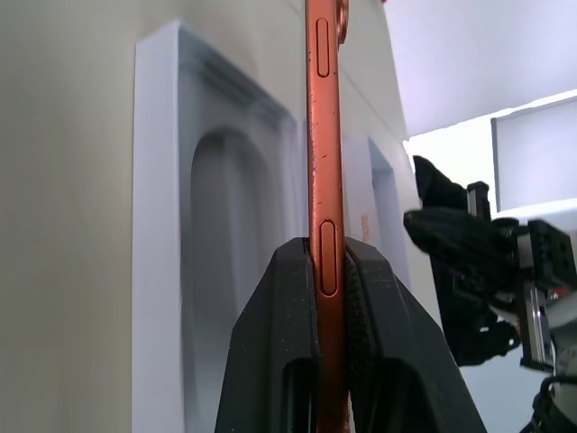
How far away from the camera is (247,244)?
0.567 feet

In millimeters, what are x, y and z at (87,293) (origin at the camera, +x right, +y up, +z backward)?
(-59, -22, -103)

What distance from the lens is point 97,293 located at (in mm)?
106

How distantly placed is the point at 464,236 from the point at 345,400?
0.149 metres

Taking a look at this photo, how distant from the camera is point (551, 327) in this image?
7.64 inches

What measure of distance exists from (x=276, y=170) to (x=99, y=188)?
0.112m

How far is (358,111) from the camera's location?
401 millimetres

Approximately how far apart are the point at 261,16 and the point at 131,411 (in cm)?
23.4

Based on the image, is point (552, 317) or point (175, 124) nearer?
point (175, 124)

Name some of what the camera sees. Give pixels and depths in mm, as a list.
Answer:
- phone [324, 135]: 89 mm

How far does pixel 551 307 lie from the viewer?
197mm

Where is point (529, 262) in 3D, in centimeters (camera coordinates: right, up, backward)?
(13.2, -2.5, -19.4)

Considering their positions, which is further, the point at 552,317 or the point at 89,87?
the point at 552,317

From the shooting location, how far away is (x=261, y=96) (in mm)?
201

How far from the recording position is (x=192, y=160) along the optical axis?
5.76 inches

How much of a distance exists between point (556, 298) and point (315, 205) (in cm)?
18.8

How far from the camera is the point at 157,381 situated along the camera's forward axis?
0.369 feet

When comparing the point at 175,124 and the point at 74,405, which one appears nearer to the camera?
the point at 74,405
